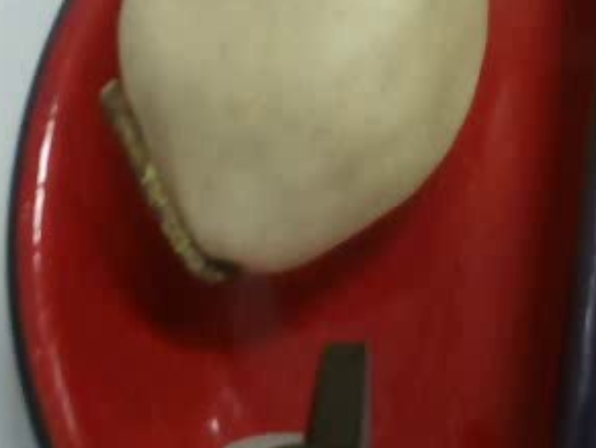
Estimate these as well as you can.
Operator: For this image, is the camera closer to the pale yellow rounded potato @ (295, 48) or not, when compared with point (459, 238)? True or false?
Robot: true
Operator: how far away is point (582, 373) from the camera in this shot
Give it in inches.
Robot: 9 in
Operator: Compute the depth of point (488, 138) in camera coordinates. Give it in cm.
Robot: 27 cm
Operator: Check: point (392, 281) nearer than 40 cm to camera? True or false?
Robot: true
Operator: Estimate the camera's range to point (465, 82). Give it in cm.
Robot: 25 cm
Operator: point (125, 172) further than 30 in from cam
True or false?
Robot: false
